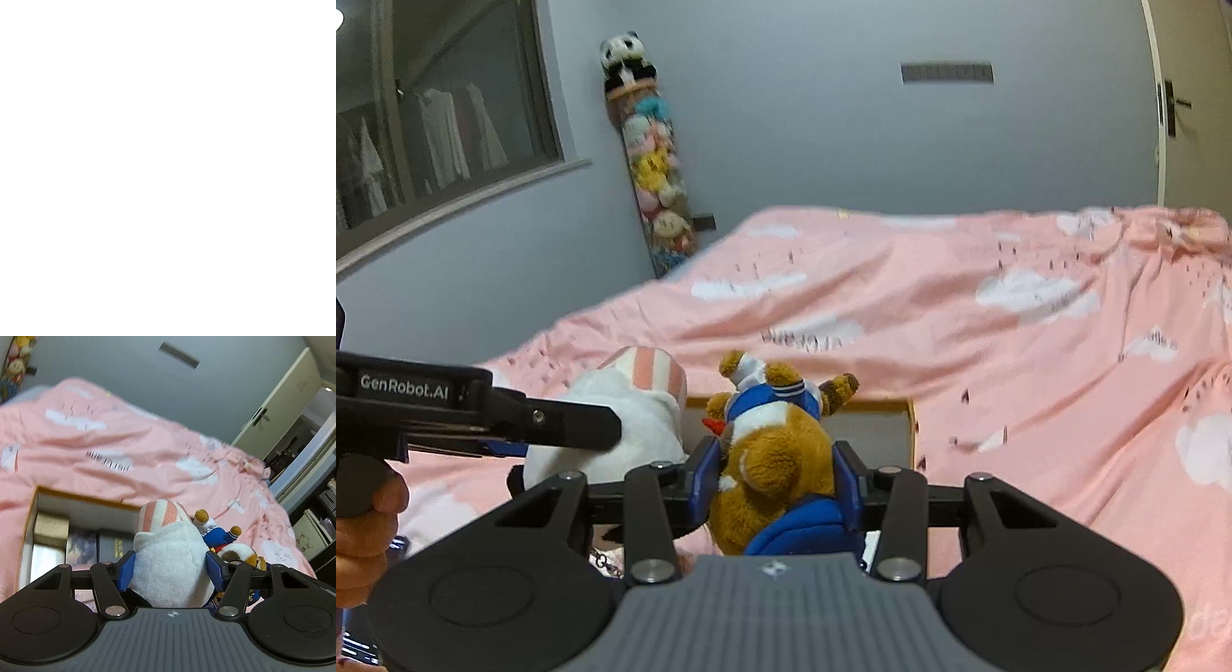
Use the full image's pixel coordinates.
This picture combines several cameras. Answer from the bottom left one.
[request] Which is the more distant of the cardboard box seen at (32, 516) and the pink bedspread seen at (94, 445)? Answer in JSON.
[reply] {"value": "pink bedspread"}
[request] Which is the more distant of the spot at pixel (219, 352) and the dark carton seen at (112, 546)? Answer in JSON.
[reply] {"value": "spot at pixel (219, 352)"}
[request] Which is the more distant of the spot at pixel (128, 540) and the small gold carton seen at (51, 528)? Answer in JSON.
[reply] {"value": "spot at pixel (128, 540)"}
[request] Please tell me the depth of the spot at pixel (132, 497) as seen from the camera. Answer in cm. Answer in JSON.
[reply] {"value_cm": 48.3}
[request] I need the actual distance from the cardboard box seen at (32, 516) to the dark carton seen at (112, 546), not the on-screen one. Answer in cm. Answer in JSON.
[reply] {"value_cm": 15.2}
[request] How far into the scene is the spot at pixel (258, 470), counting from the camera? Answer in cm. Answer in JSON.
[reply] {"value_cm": 129.3}
